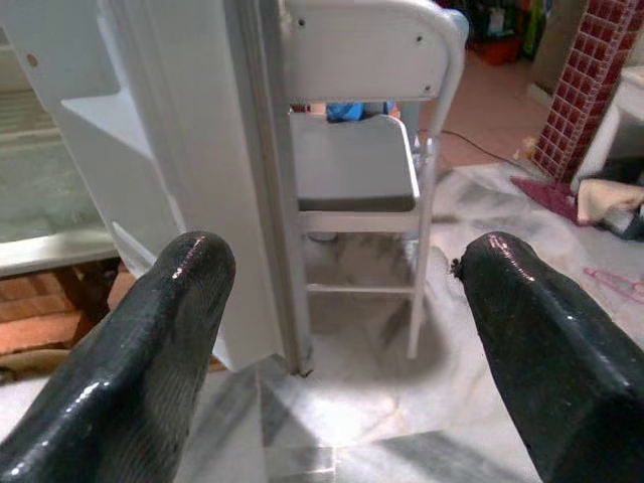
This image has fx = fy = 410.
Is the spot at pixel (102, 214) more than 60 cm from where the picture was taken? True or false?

True.

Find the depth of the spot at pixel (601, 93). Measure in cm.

121.4

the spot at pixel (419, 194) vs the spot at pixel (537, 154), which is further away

spot at pixel (537, 154)

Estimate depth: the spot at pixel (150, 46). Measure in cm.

32.5

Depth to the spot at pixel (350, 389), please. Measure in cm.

89.8

